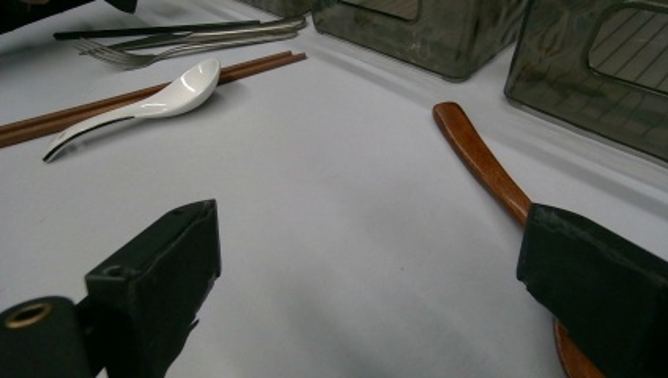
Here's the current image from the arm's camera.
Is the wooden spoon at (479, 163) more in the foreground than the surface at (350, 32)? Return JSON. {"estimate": true}
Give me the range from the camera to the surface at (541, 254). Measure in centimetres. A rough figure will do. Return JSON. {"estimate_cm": 8}
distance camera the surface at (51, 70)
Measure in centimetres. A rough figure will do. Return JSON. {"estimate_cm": 33}
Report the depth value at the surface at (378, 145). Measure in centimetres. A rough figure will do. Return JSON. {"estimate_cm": 19}
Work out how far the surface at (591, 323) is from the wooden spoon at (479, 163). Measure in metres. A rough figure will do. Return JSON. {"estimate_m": 0.11}
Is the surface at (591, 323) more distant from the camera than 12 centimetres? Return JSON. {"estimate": false}
